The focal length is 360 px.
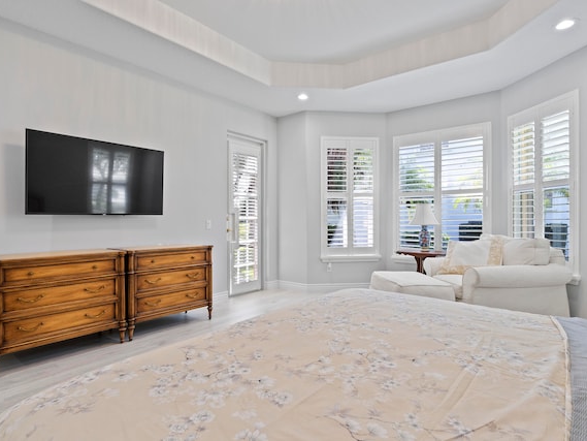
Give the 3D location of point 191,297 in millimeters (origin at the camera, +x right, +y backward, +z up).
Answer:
(-1052, -3776, -798)

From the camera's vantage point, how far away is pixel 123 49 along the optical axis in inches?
134

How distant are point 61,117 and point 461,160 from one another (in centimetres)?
453

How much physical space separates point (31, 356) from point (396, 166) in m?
4.70

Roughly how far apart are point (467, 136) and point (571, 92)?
1319 mm

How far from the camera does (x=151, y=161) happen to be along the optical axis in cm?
381

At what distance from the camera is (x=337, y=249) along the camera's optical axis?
5346 mm

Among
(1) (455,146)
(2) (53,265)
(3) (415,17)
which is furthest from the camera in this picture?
(1) (455,146)

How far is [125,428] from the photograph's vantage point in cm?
75

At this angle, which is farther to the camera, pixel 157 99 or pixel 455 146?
pixel 455 146

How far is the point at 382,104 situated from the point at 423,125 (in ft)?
2.16

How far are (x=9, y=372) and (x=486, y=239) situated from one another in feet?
14.5

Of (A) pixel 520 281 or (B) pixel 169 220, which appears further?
(B) pixel 169 220

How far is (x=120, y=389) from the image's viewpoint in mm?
916

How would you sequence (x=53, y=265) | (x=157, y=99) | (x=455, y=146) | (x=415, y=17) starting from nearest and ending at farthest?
(x=53, y=265), (x=415, y=17), (x=157, y=99), (x=455, y=146)

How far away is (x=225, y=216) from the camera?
479 centimetres

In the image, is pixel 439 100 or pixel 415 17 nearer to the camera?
pixel 415 17

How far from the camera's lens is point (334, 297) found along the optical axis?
199 centimetres

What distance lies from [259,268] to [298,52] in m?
2.98

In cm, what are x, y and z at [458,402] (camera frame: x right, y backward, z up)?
(39, -86, -43)

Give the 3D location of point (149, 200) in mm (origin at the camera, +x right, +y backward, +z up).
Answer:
(-1489, -3785, 203)

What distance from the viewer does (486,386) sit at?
932 millimetres

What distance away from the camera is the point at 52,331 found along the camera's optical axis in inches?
109
